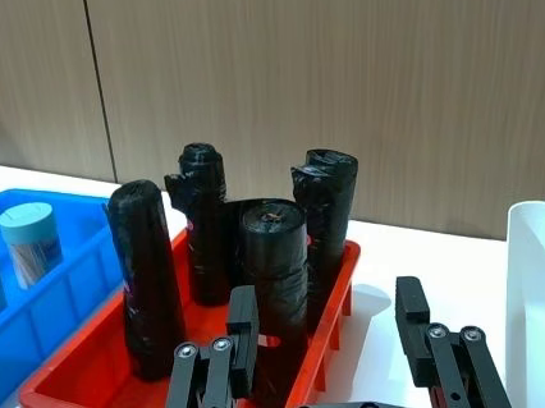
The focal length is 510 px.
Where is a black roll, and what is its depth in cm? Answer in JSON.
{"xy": [154, 321], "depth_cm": 38.9}
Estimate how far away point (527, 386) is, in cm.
40.5
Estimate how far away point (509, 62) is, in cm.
53.2
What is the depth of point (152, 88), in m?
0.69
